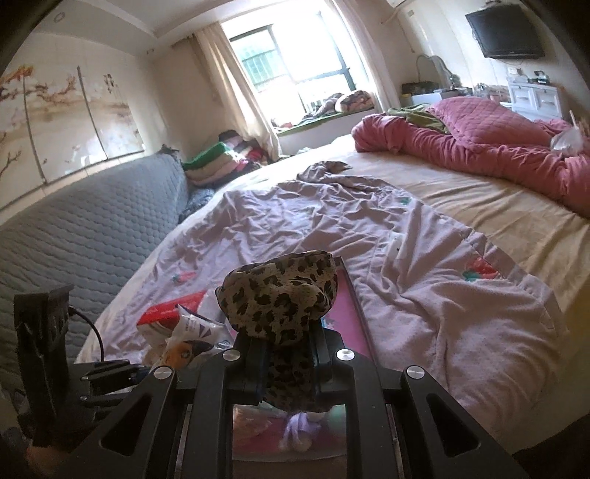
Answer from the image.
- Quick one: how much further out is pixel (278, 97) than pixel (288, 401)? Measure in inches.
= 112.6
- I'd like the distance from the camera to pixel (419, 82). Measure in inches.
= 84.7
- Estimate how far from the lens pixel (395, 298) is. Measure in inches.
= 11.7
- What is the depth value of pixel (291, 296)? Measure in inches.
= 3.6
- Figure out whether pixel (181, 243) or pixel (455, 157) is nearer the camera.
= pixel (455, 157)
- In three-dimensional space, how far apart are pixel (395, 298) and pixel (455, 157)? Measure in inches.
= 23.1
